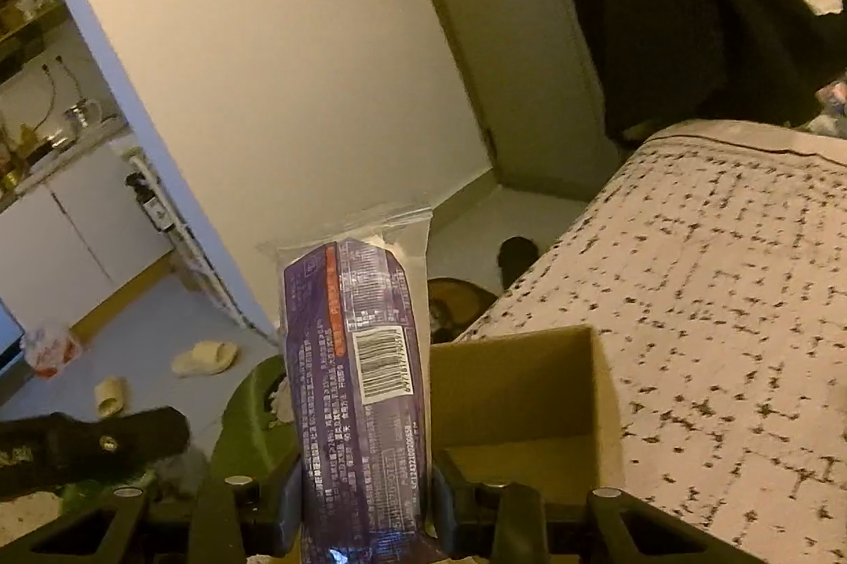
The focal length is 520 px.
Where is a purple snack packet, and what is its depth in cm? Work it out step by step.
Pixel: (353, 351)
Edge pixels: (295, 413), (423, 399)
Apparent size = √((423 - 295)² + (413 - 399)²) = 129 px
Real size ≈ 3.3 cm
Depth = focal length · real size / apparent size = 520 · 3.3 / 129 = 13.3 cm
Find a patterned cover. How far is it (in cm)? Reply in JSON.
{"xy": [735, 264], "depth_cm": 35.4}
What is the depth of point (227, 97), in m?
1.111
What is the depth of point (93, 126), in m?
2.155
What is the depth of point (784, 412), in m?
0.251
